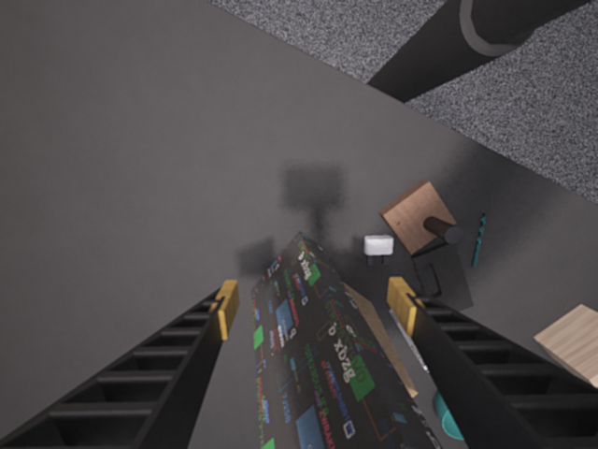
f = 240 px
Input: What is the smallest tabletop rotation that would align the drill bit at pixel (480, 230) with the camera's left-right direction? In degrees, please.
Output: 89
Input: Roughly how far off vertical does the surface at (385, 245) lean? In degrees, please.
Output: 89
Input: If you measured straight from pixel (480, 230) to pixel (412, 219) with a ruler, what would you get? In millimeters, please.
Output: 109
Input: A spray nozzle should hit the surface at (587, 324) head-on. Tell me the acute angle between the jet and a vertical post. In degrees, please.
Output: 90
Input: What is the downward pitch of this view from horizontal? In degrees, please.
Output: 74
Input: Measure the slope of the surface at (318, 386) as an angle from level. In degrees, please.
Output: 75
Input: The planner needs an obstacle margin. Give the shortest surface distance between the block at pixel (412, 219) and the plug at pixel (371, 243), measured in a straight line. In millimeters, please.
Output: 5
